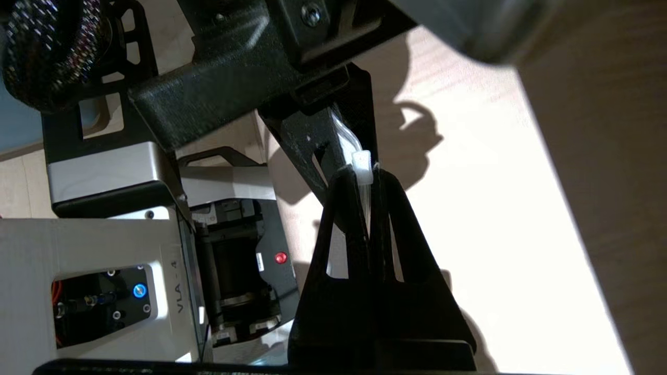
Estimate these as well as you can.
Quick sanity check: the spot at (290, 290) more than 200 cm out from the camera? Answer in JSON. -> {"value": false}
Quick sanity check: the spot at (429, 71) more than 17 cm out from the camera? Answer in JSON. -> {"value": true}
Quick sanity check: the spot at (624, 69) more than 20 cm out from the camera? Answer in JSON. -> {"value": true}
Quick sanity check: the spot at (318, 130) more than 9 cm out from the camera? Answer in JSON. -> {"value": true}
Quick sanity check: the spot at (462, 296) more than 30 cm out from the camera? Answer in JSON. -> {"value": false}
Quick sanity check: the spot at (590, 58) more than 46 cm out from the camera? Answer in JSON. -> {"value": false}
